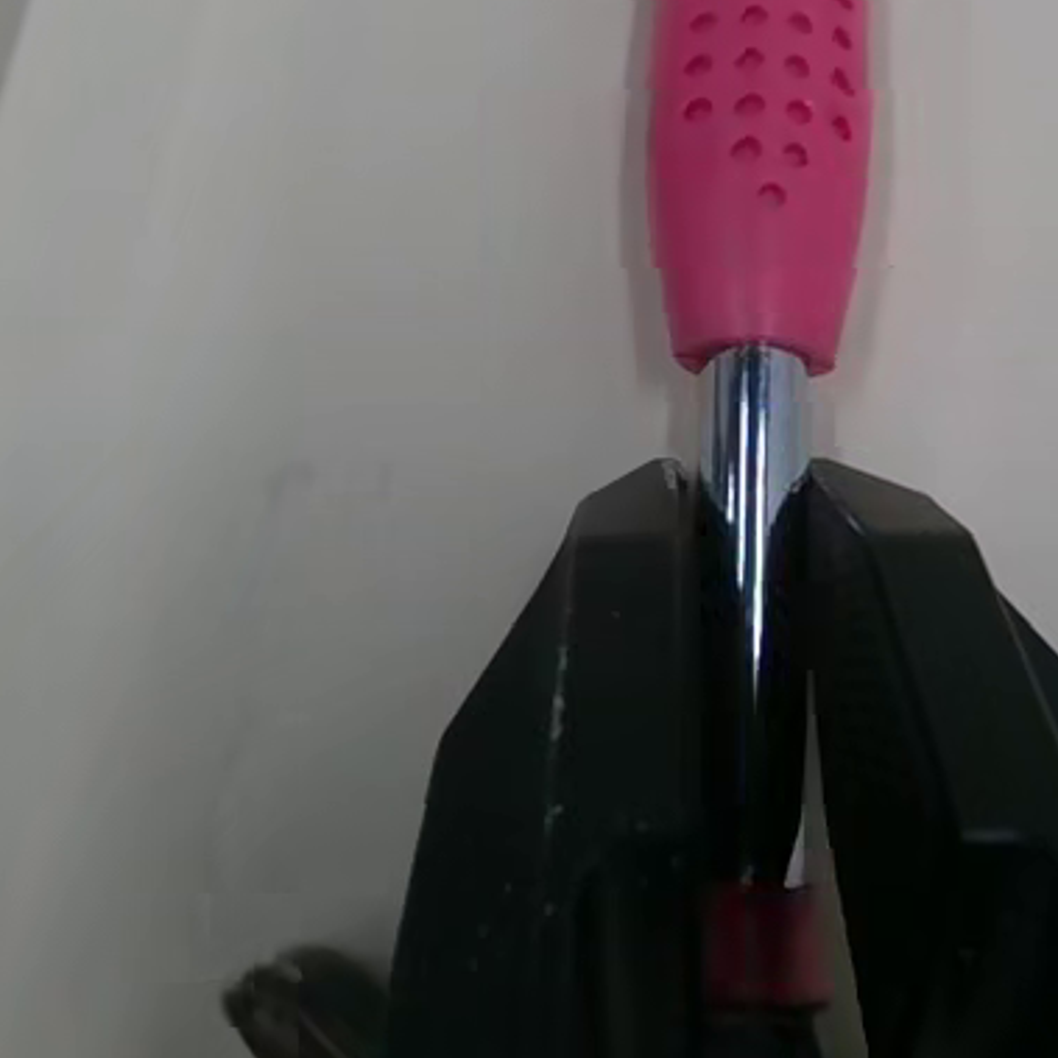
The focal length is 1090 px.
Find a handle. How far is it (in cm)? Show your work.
Pixel: (763, 107)
Edges: (657, 53), (863, 53)
Span in the image = 863 - 657 = 206 px
Real span ≈ 2.0 cm
Distance = focal length * real span / span in the image = 1090 * 2.0 / 206 = 10.6 cm
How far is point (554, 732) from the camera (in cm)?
6.3
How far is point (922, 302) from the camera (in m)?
0.106
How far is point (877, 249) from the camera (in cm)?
10.8
